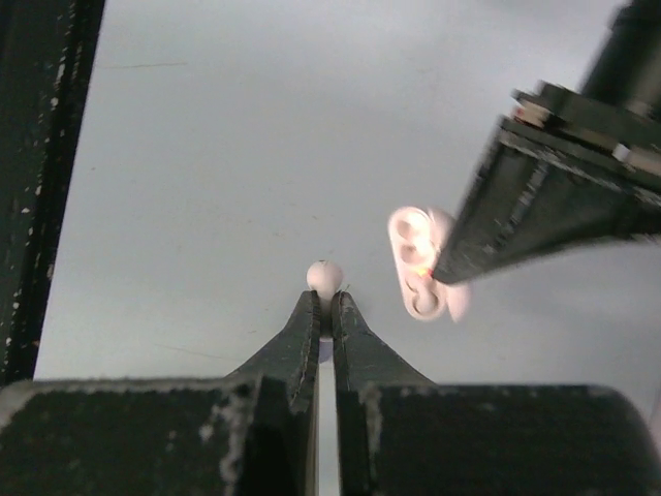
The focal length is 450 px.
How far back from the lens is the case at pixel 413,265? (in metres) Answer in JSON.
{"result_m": 0.244}
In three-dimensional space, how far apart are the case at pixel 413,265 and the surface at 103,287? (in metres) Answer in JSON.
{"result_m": 0.298}
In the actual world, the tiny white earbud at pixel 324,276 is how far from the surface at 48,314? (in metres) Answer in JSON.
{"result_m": 0.353}
